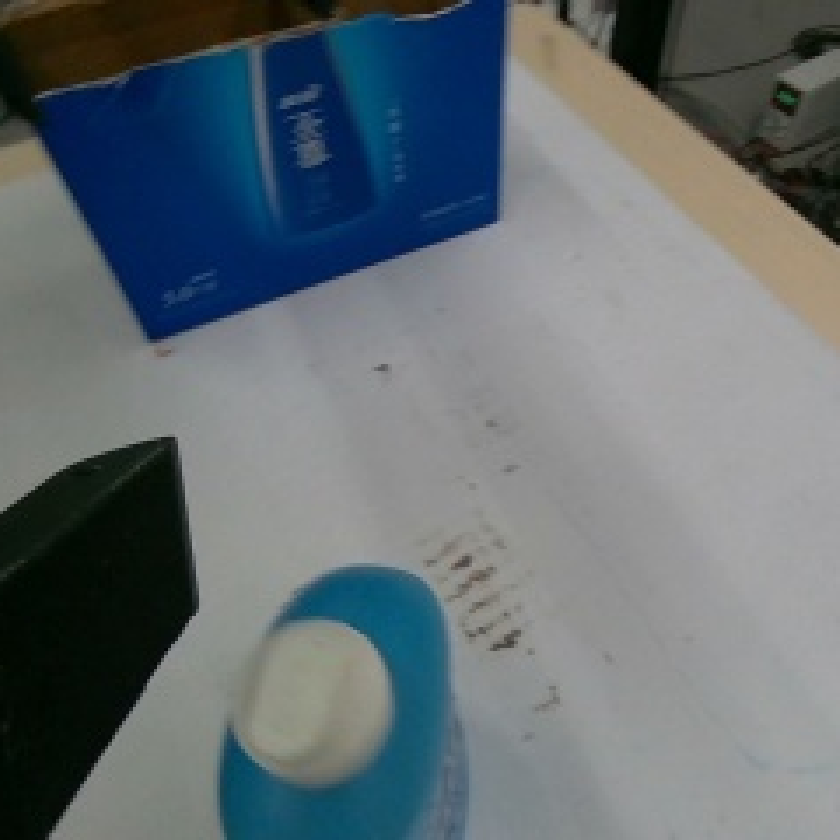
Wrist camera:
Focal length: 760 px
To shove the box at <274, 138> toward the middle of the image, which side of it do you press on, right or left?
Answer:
left
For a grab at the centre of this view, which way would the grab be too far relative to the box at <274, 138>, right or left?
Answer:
right
